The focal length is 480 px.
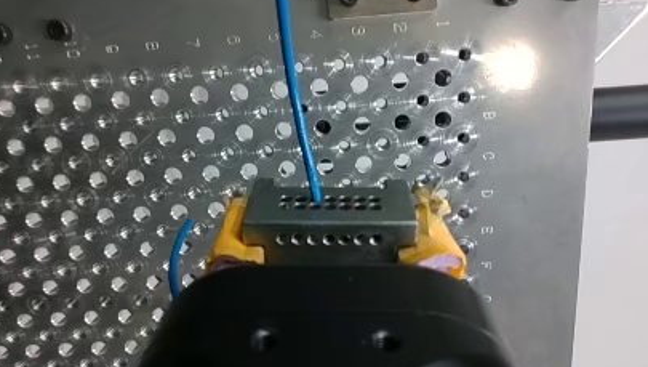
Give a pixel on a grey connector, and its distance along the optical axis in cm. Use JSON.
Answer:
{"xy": [327, 213], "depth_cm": 12.4}

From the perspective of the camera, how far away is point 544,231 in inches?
10.15

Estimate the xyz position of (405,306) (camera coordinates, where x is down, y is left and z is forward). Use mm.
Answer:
(21, -14, 81)

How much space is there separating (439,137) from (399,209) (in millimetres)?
130

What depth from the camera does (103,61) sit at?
0.241 m

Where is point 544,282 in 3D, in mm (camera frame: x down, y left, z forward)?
(55, -122, 265)

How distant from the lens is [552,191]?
9.91 inches

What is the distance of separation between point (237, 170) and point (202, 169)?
1.9 cm

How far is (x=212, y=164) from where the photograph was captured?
0.831 feet

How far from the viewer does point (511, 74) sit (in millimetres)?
237

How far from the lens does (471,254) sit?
0.262m

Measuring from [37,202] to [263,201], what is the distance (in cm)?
19.2

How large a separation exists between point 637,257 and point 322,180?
0.697ft

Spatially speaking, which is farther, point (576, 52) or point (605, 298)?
point (605, 298)

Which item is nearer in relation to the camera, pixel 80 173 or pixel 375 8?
pixel 375 8

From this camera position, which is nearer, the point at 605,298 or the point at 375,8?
the point at 375,8

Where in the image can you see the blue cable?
[296, 101]

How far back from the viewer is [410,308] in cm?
8.1

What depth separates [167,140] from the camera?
9.86 inches
